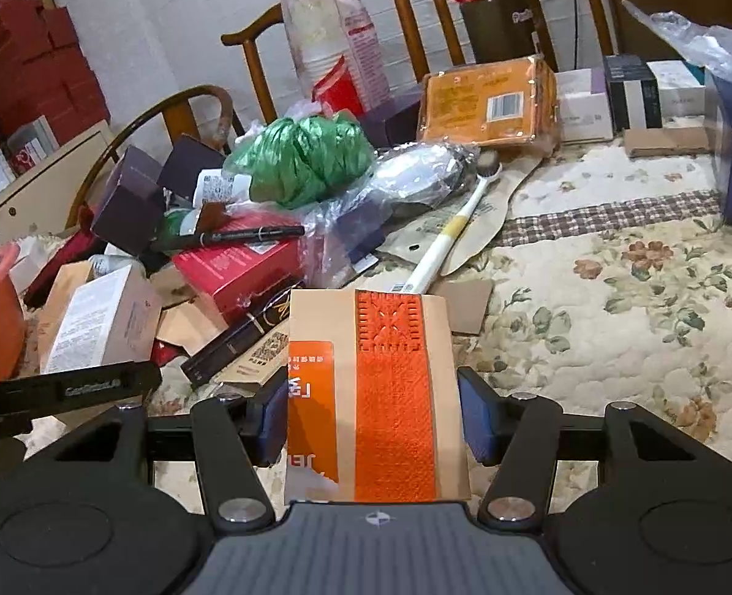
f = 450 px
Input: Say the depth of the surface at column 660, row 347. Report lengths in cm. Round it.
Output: 17cm.
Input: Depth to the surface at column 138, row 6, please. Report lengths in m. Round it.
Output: 1.21m.
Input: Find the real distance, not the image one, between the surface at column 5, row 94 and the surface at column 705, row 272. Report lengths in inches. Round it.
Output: 73in.
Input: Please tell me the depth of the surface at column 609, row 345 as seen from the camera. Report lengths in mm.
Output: 189mm.
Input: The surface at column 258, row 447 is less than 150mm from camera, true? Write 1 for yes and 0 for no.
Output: 1
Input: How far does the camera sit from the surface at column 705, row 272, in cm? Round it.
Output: 19cm.
